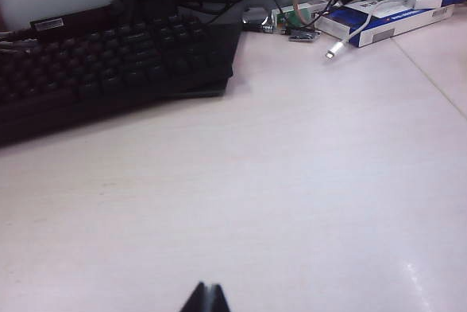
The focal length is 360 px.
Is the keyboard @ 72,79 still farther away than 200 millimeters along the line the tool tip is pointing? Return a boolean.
true

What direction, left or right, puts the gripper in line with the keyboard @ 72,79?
left

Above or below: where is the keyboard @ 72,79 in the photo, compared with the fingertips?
above

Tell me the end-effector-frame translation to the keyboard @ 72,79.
left: 173 millimeters; down: 45 millimeters; forward: 299 millimeters

